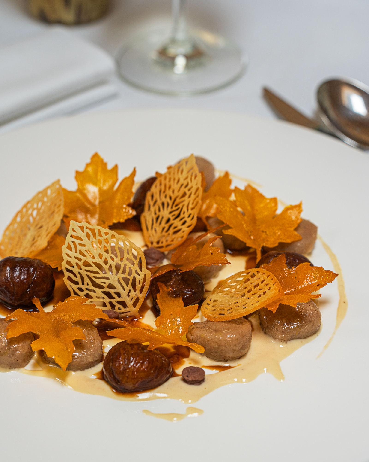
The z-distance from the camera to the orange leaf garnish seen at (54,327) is 12.9 in.
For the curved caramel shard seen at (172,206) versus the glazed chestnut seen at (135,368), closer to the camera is the glazed chestnut.
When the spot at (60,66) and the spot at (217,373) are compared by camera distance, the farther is the spot at (60,66).
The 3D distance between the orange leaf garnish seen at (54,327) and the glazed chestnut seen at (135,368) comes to 1.5 in.
